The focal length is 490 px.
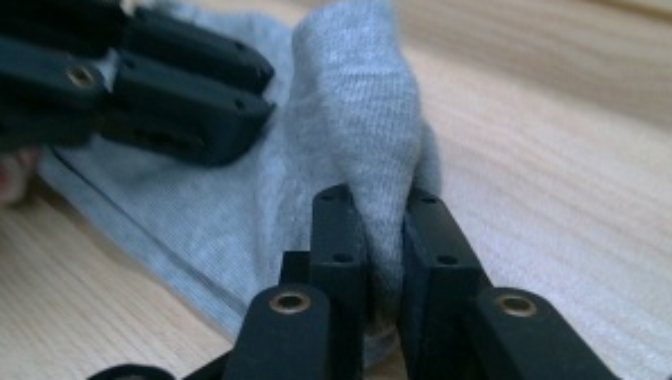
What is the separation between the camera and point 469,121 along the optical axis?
0.465ft

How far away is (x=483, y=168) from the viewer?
0.433ft

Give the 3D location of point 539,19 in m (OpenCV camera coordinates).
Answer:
(0.066, -0.055, 0.160)

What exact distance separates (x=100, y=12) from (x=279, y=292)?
8.8 centimetres

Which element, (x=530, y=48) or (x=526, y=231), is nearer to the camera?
(x=526, y=231)

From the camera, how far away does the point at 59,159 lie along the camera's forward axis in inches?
6.28

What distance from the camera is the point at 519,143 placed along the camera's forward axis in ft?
0.44

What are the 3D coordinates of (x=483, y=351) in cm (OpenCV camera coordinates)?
(2.0, 2.2, 6.4)

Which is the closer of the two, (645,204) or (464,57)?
(645,204)

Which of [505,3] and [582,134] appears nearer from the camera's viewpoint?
[582,134]

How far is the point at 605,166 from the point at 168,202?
0.12m

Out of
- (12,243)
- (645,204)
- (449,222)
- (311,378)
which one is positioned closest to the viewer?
(311,378)

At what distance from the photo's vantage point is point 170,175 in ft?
0.48

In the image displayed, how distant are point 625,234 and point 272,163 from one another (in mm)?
84

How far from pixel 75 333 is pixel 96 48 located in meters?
0.07

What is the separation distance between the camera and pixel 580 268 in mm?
111

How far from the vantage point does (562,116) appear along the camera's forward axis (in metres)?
0.14

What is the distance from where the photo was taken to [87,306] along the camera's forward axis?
13.1 cm

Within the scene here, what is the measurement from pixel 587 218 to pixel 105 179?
0.14 m

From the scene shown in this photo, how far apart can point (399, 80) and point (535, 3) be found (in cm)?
10.6

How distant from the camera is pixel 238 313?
0.11m

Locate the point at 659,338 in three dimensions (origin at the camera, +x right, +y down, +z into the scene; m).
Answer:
(0.066, 0.030, 0.099)

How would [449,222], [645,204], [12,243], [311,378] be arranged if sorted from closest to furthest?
[311,378]
[449,222]
[645,204]
[12,243]
